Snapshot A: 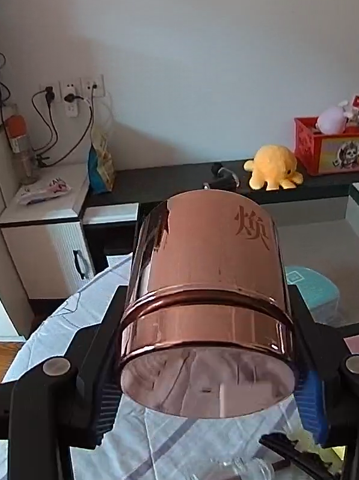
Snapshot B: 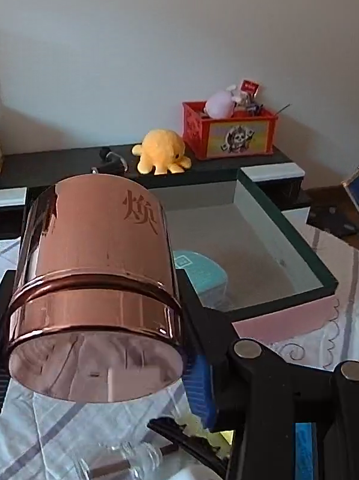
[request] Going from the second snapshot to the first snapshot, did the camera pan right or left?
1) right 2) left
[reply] 2
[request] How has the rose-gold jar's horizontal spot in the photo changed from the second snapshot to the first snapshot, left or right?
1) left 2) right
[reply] 2
